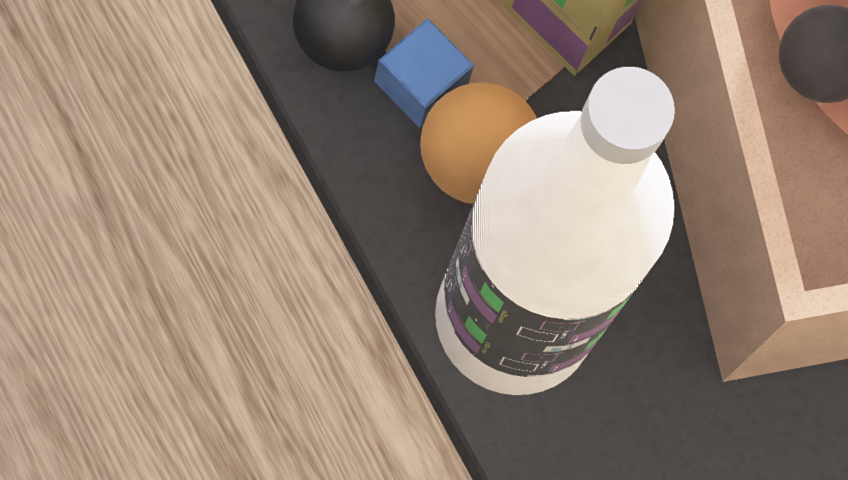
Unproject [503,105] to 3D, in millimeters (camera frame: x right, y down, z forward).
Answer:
(36, -61, 1041)

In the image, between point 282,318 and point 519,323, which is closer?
point 519,323

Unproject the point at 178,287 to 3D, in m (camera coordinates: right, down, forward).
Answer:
(-0.216, 0.042, 2.004)

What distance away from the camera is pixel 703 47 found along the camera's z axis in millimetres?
1008

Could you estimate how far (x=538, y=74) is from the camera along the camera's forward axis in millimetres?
1105

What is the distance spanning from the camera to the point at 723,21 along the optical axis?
991mm

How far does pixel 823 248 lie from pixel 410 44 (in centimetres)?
22.1

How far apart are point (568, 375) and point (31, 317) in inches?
39.84

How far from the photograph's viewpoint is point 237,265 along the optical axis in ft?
6.610

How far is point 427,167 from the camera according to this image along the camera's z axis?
1056 millimetres

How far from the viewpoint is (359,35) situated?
1056mm

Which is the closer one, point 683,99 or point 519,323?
point 519,323

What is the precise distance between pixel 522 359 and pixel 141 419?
3.357 feet

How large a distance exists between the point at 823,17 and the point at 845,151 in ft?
0.269

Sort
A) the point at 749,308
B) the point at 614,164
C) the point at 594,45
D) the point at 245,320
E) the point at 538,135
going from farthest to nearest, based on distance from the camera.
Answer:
the point at 245,320 → the point at 594,45 → the point at 749,308 → the point at 538,135 → the point at 614,164

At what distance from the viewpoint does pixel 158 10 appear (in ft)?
6.799

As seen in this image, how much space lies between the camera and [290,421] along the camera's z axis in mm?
1982
